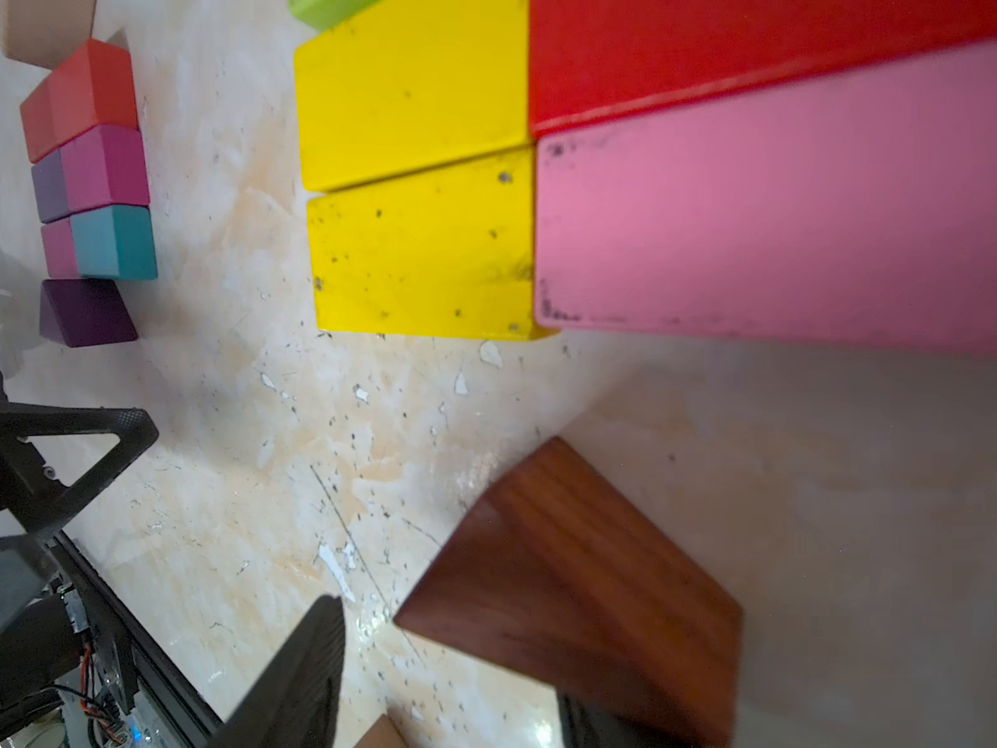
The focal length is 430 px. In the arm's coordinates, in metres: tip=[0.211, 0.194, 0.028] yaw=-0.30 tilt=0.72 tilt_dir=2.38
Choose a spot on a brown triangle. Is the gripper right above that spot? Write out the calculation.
Brown triangle: pixel (559, 589)
Going straight down, the gripper lands at: (447, 617)
Error right in the picture ≈ 0.030 m
Error up in the picture ≈ 0.026 m
Picture right, in the arm's axes = (cos(yaw), sin(yaw)) = (cos(-0.30), sin(-0.30)) = (0.955, -0.296)
Picture up, in the arm's axes = (-sin(yaw), cos(yaw)) = (0.296, 0.955)
Move = error right * picture right + error up * picture up = 0.030 * (0.955, -0.296) + 0.026 * (0.296, 0.955) = (0.036, 0.016) m
Goal = tip + move = (0.211, 0.194) + (0.036, 0.016) = (0.247, 0.210) m
Length of the move = sqrt(0.036^2 + 0.016^2) = 0.039 m
Lined up (within 0.02 m)? 0.039 >= 0.02, so no
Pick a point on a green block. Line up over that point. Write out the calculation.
Green block: pixel (115, 247)
Going straight down, the gripper lands at: (447, 617)
Error right in the picture ≈ -0.180 m
Error up in the picture ≈ 0.084 m
Picture right, in the arm's axes = (cos(yaw), sin(yaw)) = (cos(-0.30), sin(-0.30)) = (0.955, -0.296)
Picture up, in the arm's axes = (-sin(yaw), cos(yaw)) = (0.296, 0.955)
Move = error right * picture right + error up * picture up = -0.180 * (0.955, -0.296) + 0.084 * (0.296, 0.955) = (-0.147, 0.134) m
Goal = tip + move = (0.211, 0.194) + (-0.147, 0.134) = (0.064, 0.328) m
Length of the move = sqrt((-0.147)^2 + 0.134^2) = 0.199 m
Already lined up (within 0.02 m)? 0.199 >= 0.02, so no
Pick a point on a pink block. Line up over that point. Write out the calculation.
Pink block: pixel (859, 204)
Going straight down, the gripper lands at: (447, 617)
Error right in the picture ≈ 0.057 m
Error up in the picture ≈ 0.075 m
Picture right, in the arm's axes = (cos(yaw), sin(yaw)) = (cos(-0.30), sin(-0.30)) = (0.955, -0.296)
Picture up, in the arm's axes = (-sin(yaw), cos(yaw)) = (0.296, 0.955)
Move = error right * picture right + error up * picture up = 0.057 * (0.955, -0.296) + 0.075 * (0.296, 0.955) = (0.077, 0.055) m
Goal = tip + move = (0.211, 0.194) + (0.077, 0.055) = (0.288, 0.249) m
Length of the move = sqrt(0.077^2 + 0.055^2) = 0.095 m
Already lined up (within 0.02 m)? 0.095 >= 0.02, so no
